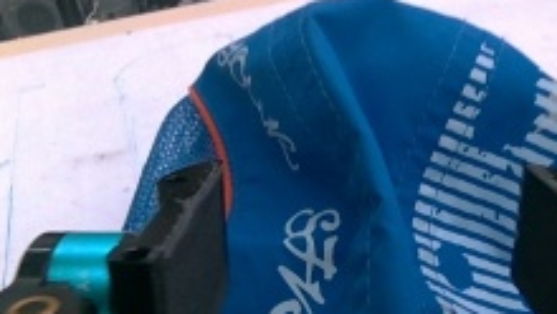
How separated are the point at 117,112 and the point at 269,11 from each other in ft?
0.433

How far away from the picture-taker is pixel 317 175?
96mm

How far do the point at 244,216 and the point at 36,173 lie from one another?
0.177m

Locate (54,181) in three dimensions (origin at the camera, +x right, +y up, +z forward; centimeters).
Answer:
(-9.7, -1.1, 24.7)

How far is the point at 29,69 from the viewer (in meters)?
0.330

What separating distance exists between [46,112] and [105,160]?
60 millimetres

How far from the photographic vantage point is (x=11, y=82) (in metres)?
0.321

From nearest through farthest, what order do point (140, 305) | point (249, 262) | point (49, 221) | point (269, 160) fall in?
point (140, 305)
point (249, 262)
point (269, 160)
point (49, 221)

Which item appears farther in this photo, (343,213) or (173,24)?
(173,24)

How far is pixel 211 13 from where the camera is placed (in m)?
0.377

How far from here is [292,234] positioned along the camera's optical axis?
9.2 centimetres

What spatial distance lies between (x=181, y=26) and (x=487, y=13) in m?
0.193

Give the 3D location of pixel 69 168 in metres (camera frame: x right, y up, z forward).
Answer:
(-0.093, -0.005, 0.253)

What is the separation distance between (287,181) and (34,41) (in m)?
0.324

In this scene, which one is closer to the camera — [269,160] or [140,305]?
[140,305]

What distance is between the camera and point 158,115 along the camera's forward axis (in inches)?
11.01

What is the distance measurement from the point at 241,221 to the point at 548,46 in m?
0.262

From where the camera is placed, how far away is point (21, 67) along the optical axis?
335mm

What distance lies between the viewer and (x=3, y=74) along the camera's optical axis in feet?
1.081

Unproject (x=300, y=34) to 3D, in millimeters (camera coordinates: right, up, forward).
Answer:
(4, 22, 99)

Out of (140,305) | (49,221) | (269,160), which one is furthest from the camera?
(49,221)

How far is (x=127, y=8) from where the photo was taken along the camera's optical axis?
1564mm

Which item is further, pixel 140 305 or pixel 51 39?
pixel 51 39
